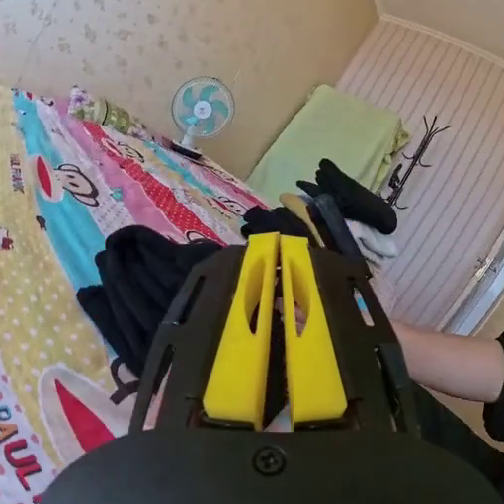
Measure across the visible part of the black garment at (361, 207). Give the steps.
Physical size ~ 29.4 cm
Endpoints: (315, 174), (394, 231)
Size in the image = sqrt((394 - 315)**2 + (231 - 174)**2) = 97 px
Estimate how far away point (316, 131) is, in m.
2.071
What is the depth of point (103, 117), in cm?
100.7
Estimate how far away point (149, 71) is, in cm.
119.0
